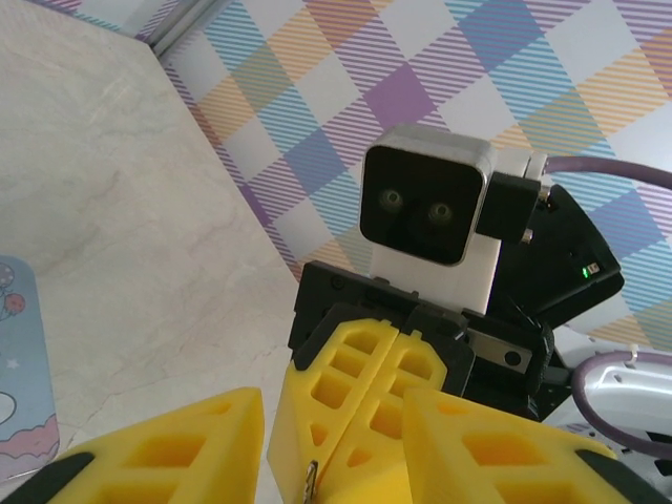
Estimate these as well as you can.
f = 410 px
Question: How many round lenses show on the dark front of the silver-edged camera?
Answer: Two round lenses show on the front of the camera.

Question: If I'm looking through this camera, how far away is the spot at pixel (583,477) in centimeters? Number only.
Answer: 5.7

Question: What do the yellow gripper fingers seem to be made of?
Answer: Molded plastic or rubber

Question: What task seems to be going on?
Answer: Possibly one gripper facing or meeting another

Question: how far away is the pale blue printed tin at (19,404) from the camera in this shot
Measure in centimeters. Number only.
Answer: 22.0

